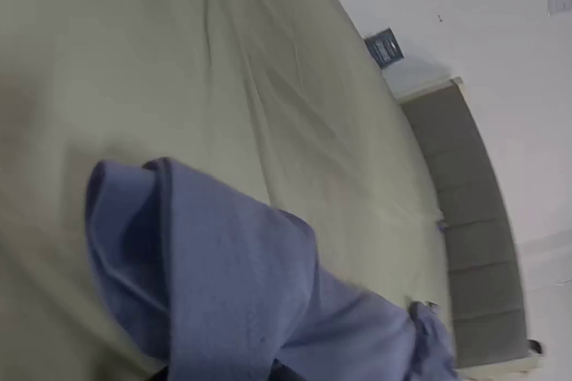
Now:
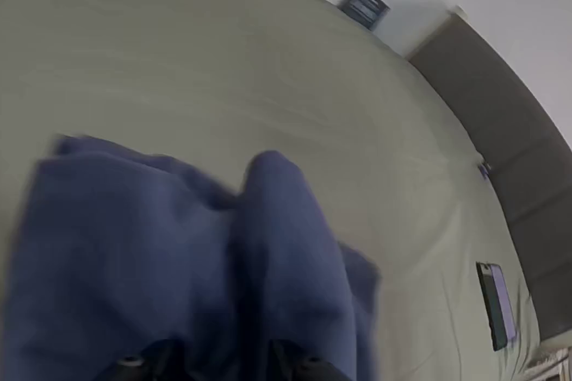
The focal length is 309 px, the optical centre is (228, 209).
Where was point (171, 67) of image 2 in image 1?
[343, 153]
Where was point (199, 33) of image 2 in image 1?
[344, 113]
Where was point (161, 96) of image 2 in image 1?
[344, 183]
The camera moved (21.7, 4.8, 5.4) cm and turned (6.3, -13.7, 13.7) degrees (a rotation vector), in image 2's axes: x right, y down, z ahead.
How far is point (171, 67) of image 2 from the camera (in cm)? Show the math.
Same point in image 1: (343, 153)
Lens distortion: too large to triangulate
Depth by eye ≈ 21.9 cm
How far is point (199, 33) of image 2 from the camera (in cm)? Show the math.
Same point in image 1: (344, 113)
Lens distortion: too large to triangulate
Depth by eye ≈ 26.1 cm
